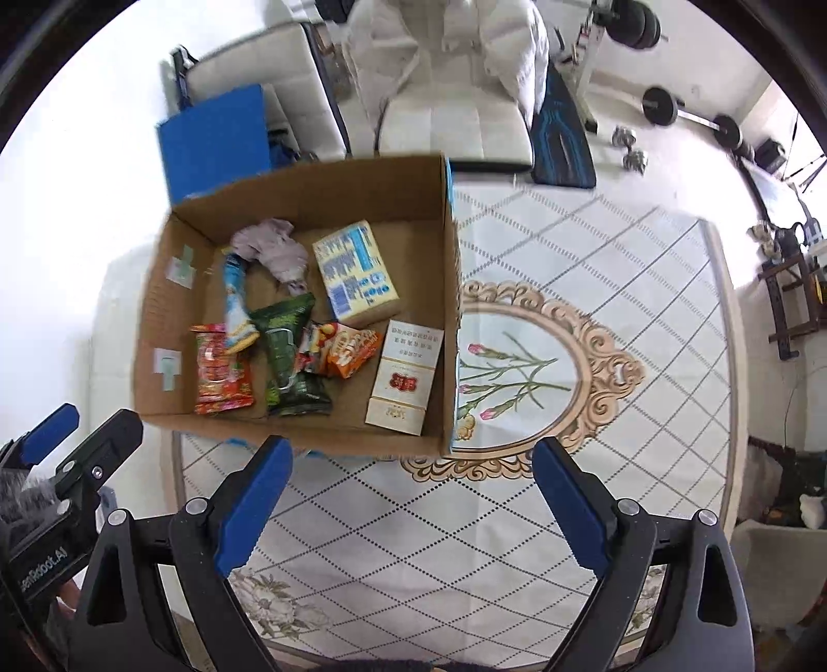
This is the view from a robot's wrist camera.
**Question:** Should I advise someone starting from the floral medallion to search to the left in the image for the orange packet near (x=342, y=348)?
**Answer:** yes

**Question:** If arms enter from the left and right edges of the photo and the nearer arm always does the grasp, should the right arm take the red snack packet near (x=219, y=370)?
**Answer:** no

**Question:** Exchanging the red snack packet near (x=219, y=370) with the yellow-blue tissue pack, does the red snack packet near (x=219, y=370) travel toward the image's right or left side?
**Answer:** right

